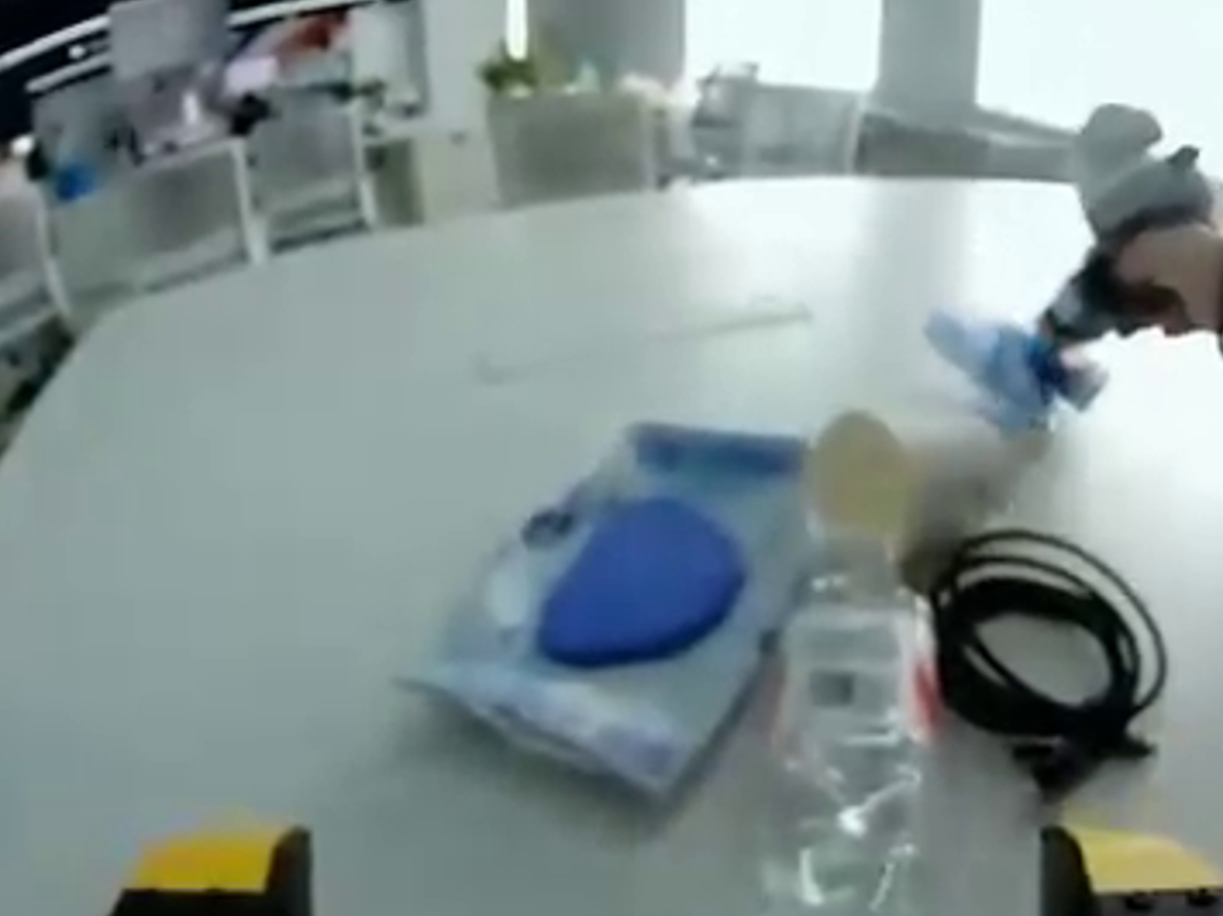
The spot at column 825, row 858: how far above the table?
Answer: Its height is 37 mm.
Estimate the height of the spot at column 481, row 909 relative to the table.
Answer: Its height is 0 mm.
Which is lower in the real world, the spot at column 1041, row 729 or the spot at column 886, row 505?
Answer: It's the spot at column 1041, row 729.
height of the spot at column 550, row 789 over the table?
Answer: Its height is 0 mm.
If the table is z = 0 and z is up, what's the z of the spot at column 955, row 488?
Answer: It's 45 mm up.
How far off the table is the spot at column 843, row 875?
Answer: Its height is 35 mm.
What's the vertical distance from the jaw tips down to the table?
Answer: I'd estimate 97 mm.
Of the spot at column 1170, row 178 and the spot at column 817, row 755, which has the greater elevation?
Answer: The spot at column 1170, row 178 is higher.
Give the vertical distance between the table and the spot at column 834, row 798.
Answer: It's 43 mm up.
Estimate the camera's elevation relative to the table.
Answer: It's 212 mm up.
